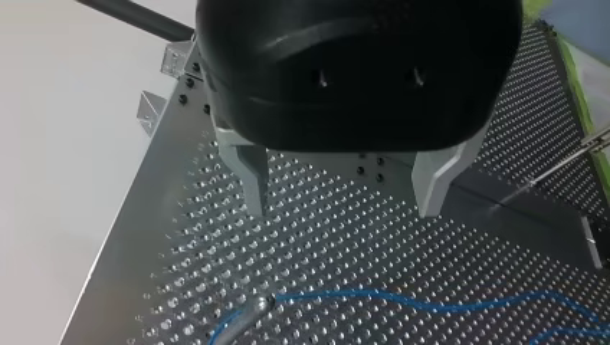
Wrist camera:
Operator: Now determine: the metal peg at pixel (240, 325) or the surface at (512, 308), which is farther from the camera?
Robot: The surface at (512, 308).
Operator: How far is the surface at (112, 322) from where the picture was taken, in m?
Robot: 0.365m.
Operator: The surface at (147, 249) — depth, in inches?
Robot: 16.1in.
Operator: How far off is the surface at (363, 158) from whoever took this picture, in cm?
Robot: 59.9cm.
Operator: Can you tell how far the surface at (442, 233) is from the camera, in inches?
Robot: 23.2in.
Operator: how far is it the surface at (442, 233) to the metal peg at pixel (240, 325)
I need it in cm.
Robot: 37.3cm.
